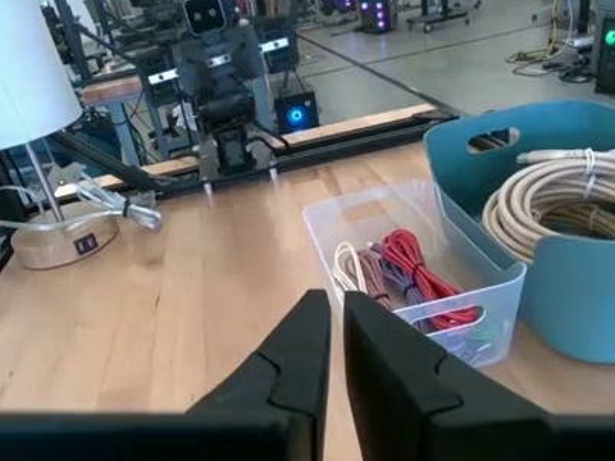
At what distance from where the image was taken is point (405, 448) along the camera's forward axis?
7.0 centimetres

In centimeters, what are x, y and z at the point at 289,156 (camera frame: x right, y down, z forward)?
(-3.2, -12.3, 82.8)

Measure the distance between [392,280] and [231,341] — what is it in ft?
0.537

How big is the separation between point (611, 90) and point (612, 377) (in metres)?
3.468

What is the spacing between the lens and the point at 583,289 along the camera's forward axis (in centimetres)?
33.3

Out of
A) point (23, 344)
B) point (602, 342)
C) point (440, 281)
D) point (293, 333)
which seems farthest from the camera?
point (23, 344)

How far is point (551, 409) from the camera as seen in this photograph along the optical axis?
34.7 centimetres

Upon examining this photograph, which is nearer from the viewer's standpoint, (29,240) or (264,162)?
(29,240)

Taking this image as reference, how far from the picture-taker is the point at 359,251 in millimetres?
511

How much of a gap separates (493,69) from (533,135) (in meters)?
3.644

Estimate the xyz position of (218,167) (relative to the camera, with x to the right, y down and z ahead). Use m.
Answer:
(-0.146, -0.104, 0.809)

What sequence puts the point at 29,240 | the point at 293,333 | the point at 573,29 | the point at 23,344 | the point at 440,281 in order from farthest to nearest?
1. the point at 573,29
2. the point at 29,240
3. the point at 23,344
4. the point at 440,281
5. the point at 293,333

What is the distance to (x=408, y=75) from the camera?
13.188 feet

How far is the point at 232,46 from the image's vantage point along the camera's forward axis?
55.6cm

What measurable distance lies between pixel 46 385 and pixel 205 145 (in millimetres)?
533

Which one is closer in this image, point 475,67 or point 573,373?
point 573,373

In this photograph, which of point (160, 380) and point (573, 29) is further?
point (573, 29)

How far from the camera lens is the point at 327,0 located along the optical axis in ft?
17.022

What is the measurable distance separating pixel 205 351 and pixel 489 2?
5.888 m

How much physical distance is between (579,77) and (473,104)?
0.868 meters

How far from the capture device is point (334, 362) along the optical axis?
418mm

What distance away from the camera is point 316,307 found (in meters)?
0.096

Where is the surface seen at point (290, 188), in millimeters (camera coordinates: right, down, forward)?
(-26, -64, 751)
